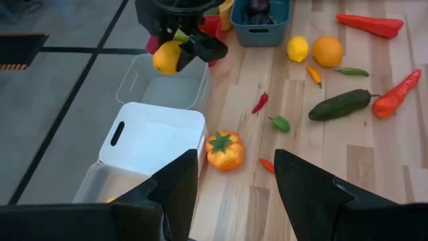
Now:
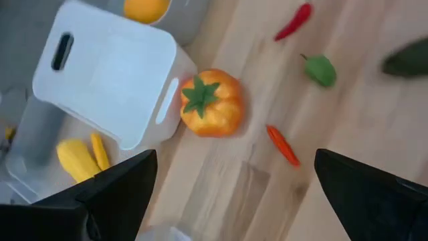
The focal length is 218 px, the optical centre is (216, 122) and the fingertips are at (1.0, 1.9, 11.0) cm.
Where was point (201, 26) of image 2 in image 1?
[206, 110]
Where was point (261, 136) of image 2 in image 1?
[258, 166]
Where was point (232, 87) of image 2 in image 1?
[237, 136]
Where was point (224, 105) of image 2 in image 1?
[236, 145]
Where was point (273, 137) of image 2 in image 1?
[265, 165]
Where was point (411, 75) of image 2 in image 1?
[326, 120]
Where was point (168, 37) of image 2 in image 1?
[199, 114]
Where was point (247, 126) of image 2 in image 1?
[248, 162]
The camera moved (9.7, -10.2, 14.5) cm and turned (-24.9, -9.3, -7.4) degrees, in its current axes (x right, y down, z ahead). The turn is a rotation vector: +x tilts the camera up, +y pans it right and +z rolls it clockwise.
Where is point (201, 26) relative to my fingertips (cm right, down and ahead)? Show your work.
In image 1: (206, 110)
Lens distortion: small
With the camera's turn undone = (206, 110) rotated by (24.9, 9.3, 7.4) degrees = (252, 7)
Parallax in x = 252 − 201 = 51 px
Pixels from centre = 252 − 216 = 36 px
Depth = (focal length × move right − pixels from centre × move ahead) ÷ parallax = (218 × 9.7 − 36 × 14.5) ÷ 51 = (2114.6 − 522) ÷ 51 = 1592.6 ÷ 51 = 31.2 cm
Right of the camera ≈ -2.1 cm
Down from the camera ≈ -13.9 cm
From the fingertips = (right, down, depth) − fingertips = (-2.1, -13.9, 31.2) − (1.0, 1.9, 11.0) = (-3.1, -15.8, 20.2) cm
Would the fingertips close on that exact spot? no
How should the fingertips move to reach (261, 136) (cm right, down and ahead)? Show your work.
In image 1: (258, 166)
Lens distortion: small
With the camera's turn undone = (258, 166) rotated by (24.9, 9.3, 7.4) degrees = (297, 77)
Parallax in y = 77 − 136 = -59 px
Pixels from centre = 77 − 122 = -45 px
Depth = (focal length × move down − pixels from centre × move ahead) ÷ parallax = (218 × (-10.2) − (-45) × 14.5) ÷ (-59) = (-2223.6 − (-652.5)) ÷ (-59) = -1571.1 ÷ (-59) = 26.6 cm
Right of the camera = (x − centre x) × depth ÷ focal length = (261 − 216) × 26.6 ÷ 218 = 5.5 cm
Down from the camera = (y − centre y) × depth ÷ focal length = (136 − 122) × 26.6 ÷ 218 = 1.7 cm
From the fingertips = (right, down, depth) − fingertips = (5.5, 1.7, 26.6) − (1.0, 1.9, 11.0) = (4.5, -0.2, 15.6) cm
Would the fingertips close on that exact spot? no
